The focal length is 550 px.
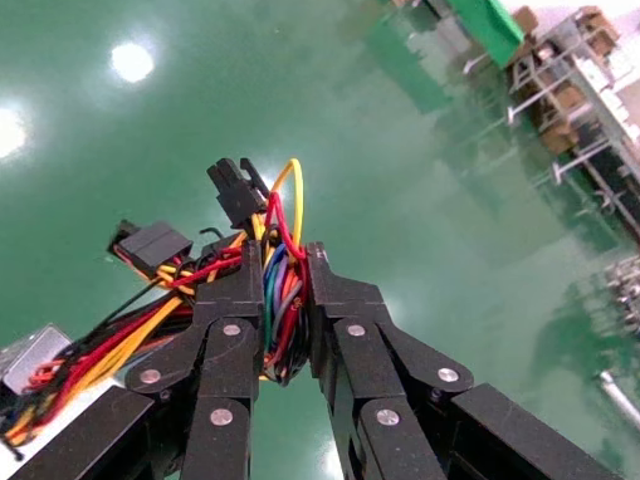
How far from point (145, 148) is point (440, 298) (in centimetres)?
181.6

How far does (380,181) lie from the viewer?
3158 millimetres

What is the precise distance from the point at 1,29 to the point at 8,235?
74.8cm

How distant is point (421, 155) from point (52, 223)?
2780 millimetres

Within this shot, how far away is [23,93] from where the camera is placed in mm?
1591

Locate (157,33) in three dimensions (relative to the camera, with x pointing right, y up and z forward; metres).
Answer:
(-0.683, 0.868, 2.252)

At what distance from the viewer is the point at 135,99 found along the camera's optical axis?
6.421 feet

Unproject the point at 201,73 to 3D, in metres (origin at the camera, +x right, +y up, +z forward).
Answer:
(-0.519, 0.724, 2.358)

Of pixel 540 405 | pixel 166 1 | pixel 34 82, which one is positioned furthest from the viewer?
pixel 540 405

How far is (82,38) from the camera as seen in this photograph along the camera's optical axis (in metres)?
1.90

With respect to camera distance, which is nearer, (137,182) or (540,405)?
(137,182)

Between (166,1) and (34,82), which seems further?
(166,1)

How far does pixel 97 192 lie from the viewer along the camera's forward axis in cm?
163.5

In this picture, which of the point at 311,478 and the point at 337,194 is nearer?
the point at 311,478

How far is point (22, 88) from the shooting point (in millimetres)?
1596

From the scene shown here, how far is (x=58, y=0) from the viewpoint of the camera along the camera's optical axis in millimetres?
1895

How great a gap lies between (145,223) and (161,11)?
3.700 ft

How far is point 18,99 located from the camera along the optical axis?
1.56 metres

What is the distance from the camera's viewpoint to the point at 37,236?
1407mm

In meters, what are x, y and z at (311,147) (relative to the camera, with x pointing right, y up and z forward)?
(-0.054, 0.458, 2.764)

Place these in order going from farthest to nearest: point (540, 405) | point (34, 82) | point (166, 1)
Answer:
1. point (540, 405)
2. point (166, 1)
3. point (34, 82)

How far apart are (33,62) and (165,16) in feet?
2.70

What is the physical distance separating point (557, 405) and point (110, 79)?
3151 mm
